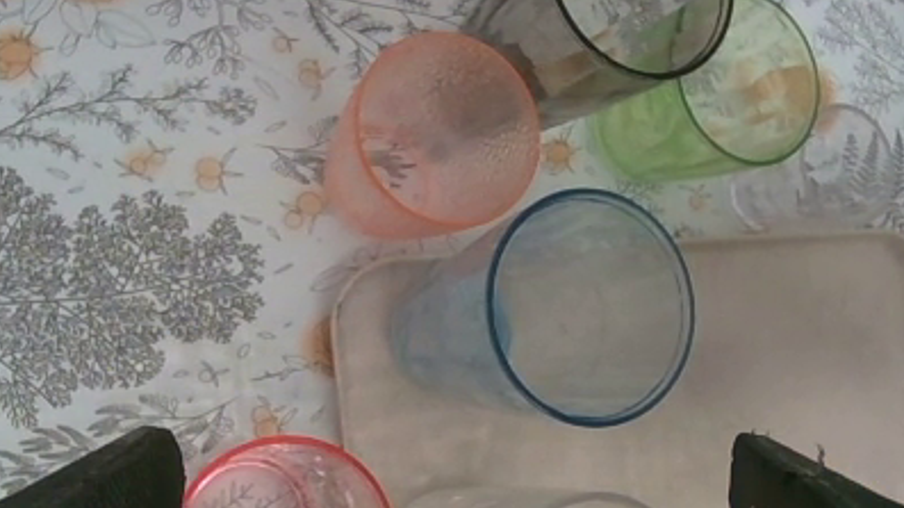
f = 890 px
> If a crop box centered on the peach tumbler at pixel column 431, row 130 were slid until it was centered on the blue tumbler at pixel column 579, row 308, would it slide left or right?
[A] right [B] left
A
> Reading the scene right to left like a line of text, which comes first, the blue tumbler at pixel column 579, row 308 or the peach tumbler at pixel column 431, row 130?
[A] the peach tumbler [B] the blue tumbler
B
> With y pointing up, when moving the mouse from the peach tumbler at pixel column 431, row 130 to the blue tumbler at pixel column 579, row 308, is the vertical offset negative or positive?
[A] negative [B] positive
A
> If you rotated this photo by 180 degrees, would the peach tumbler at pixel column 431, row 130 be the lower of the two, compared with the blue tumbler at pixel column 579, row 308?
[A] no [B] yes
B
